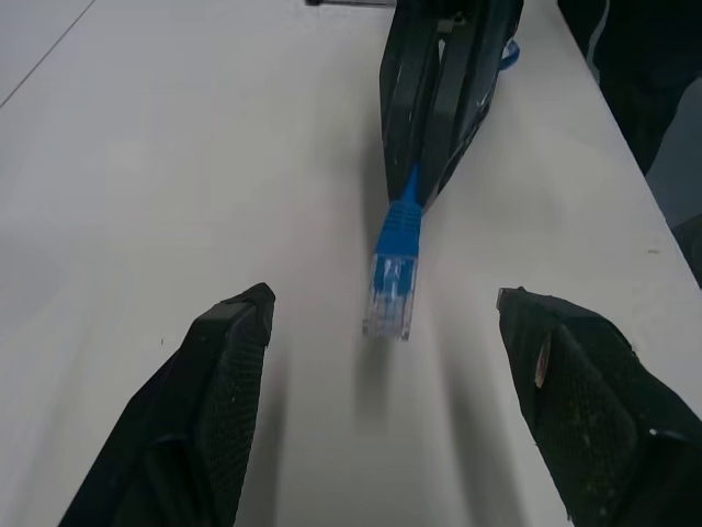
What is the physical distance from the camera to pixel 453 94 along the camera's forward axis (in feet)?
0.397

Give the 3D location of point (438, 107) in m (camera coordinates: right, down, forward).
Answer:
(0.024, -0.045, 0.121)

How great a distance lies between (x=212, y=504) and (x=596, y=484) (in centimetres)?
5.8

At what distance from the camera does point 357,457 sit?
0.137 metres

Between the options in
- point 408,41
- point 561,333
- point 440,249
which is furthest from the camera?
point 440,249

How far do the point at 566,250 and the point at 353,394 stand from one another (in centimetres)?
10.0

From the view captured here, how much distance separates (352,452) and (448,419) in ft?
0.106

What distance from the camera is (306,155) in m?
0.222

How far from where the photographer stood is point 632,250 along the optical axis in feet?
0.549

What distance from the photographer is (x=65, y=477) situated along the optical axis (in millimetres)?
148

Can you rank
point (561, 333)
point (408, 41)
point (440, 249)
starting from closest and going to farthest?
point (561, 333)
point (408, 41)
point (440, 249)

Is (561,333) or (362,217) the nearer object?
(561,333)

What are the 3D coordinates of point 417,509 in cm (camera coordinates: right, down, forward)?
(1.9, 7.1, 12.6)

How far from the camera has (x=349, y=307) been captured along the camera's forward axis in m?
0.167

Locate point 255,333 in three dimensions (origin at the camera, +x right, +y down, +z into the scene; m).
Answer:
(-0.020, 0.014, 0.091)

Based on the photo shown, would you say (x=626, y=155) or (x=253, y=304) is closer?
(x=253, y=304)

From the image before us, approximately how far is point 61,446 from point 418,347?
0.438 ft

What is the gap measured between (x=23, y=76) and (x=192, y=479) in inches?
14.72

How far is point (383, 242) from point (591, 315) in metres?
0.051

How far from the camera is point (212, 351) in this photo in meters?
0.071

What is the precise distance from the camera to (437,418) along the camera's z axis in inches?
5.51

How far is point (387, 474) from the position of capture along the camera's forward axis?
0.133 meters
